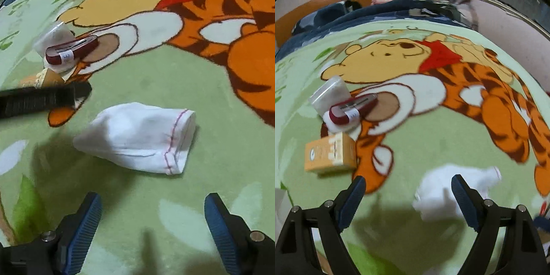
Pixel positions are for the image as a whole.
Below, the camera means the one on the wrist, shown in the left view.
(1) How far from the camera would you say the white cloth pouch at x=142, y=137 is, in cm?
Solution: Estimated at 20.8 centimetres.
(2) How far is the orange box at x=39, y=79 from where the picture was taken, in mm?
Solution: Roughly 279 millimetres from the viewpoint.
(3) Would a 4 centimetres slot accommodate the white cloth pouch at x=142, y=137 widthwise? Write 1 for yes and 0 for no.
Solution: 0
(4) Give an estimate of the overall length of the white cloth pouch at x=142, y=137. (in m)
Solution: I'd guess 0.120 metres.
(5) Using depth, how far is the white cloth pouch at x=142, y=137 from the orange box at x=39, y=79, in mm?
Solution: Estimated: 205 millimetres.
